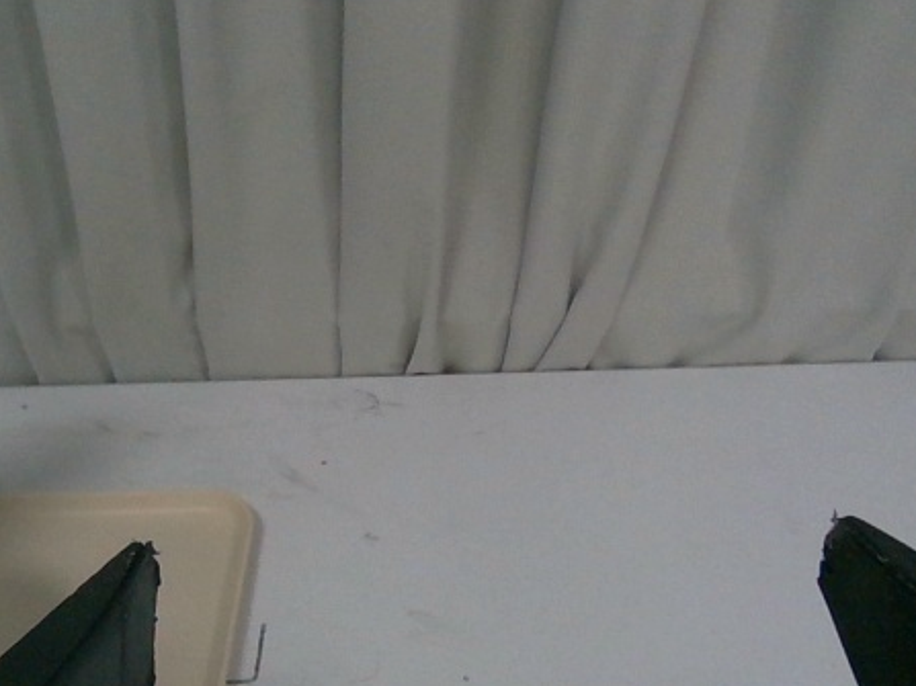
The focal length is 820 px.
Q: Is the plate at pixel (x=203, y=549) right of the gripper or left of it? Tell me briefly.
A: left
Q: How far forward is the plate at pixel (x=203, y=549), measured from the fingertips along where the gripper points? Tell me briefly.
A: 272 millimeters in the pointing direction.
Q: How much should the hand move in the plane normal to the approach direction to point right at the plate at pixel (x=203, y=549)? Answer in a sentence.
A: It's 115 millimeters to the left and 253 millimeters down in the gripper's frame.
